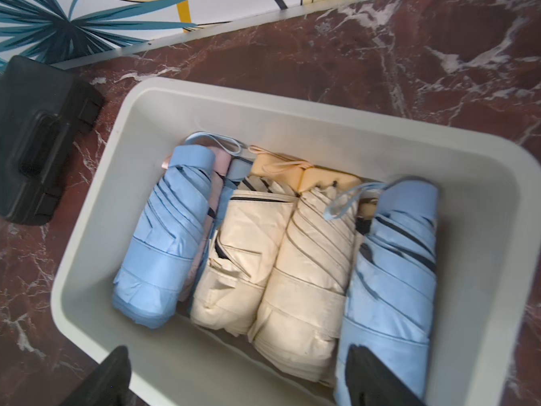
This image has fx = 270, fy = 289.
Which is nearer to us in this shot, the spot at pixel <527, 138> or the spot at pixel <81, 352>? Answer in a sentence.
The spot at pixel <527, 138> is the nearer one.
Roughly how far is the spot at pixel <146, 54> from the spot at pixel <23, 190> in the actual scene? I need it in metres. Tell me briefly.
Around 0.28 metres, point to point.
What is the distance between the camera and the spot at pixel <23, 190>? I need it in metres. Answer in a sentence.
It's about 0.36 metres away.
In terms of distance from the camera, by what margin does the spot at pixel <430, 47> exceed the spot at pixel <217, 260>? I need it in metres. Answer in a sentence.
It's 0.09 metres deeper.
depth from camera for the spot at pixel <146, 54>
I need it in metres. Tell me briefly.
About 0.43 metres.
